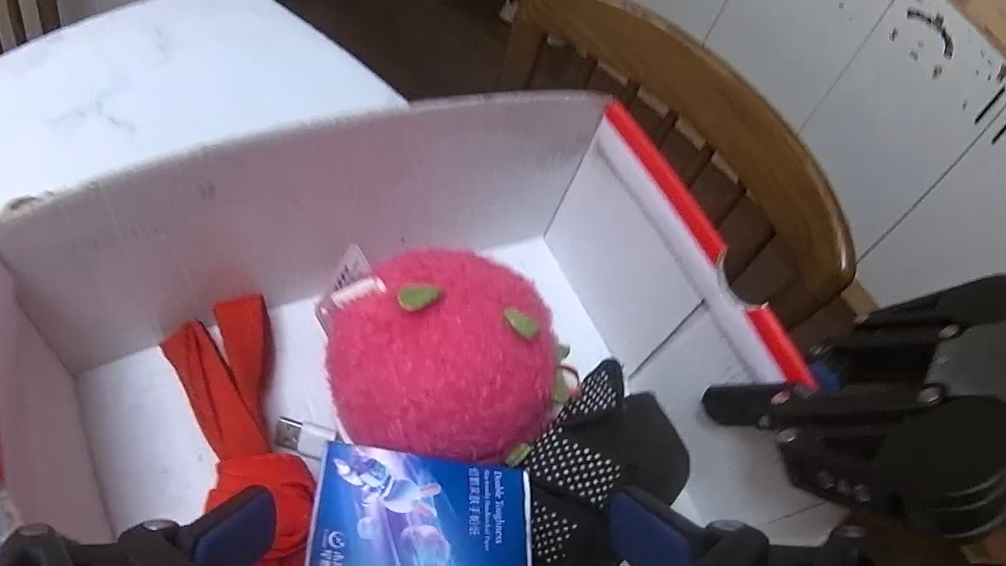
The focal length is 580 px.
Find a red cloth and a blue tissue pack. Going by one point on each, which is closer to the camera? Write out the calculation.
Red cloth: at (238, 405), depth ≈ 22.1 cm
Blue tissue pack: at (418, 528), depth ≈ 18.2 cm
Comparison: 18.2 < 22.1
Answer: blue tissue pack
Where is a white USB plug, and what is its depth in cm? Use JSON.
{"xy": [300, 432], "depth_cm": 24.6}
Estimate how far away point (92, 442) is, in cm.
22.7
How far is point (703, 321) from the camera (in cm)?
23.5
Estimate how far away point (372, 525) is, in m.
0.18
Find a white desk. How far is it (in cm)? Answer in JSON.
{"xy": [76, 91], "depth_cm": 32.5}
